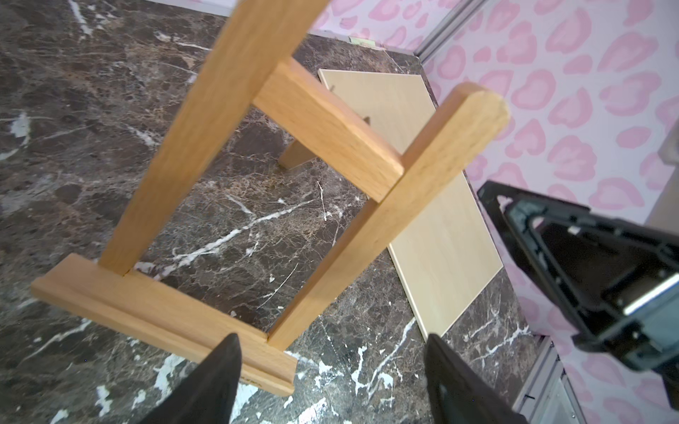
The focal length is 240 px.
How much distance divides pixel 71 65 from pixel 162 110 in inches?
3.15

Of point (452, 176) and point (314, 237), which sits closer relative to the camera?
point (452, 176)

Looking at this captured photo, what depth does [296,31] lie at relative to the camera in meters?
0.089

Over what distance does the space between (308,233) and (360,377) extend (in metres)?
0.180

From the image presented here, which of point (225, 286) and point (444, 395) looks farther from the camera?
point (225, 286)

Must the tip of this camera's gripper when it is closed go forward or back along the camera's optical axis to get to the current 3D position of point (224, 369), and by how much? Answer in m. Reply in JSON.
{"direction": "back", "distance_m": 0.018}

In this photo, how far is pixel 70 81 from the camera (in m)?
0.227

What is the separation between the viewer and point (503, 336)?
1.538ft

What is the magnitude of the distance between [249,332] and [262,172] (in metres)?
0.175

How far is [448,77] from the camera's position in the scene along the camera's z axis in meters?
0.618

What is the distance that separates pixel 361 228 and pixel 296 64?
80 mm

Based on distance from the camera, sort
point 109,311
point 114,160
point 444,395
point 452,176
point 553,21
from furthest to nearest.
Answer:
point 553,21
point 114,160
point 109,311
point 452,176
point 444,395

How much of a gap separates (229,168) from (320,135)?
0.688 feet

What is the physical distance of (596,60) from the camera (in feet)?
1.379

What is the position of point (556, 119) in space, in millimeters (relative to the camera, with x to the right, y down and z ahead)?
(453, -172, 477)

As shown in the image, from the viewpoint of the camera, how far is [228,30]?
8.8 cm

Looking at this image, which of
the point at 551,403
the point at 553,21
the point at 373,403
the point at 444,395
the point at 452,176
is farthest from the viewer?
the point at 551,403

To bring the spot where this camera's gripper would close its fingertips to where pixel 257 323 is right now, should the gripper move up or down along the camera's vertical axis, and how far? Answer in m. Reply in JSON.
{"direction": "down", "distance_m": 0.061}

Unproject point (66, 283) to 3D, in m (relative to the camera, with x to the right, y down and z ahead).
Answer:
(-0.169, 0.043, 0.151)

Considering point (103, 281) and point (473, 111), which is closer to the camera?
point (473, 111)

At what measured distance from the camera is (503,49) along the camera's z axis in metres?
0.517

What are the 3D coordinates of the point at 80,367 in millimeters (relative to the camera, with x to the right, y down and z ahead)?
(-195, 114, 184)

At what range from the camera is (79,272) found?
6.18 inches

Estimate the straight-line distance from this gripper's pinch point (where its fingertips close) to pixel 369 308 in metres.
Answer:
0.251

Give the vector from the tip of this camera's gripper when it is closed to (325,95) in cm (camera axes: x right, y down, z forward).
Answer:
(-0.3, -9.7, 0.7)

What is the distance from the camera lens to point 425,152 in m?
0.105

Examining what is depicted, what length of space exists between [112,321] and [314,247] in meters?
0.198
